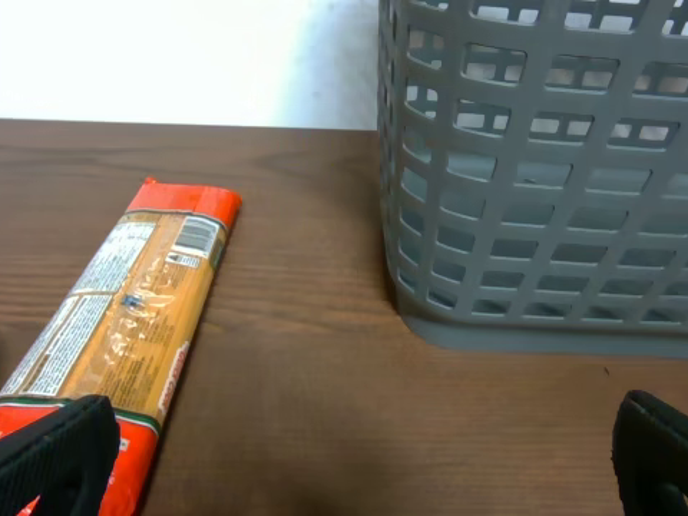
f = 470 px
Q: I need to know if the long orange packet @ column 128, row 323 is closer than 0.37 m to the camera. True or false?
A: true
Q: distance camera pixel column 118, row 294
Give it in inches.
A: That's 11.5 in.
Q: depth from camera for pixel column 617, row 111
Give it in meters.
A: It's 0.184 m away.
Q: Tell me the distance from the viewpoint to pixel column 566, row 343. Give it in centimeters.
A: Close to 30.9 cm.
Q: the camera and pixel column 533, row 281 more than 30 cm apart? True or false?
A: false
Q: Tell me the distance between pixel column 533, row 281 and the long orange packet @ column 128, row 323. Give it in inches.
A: approx 9.3 in
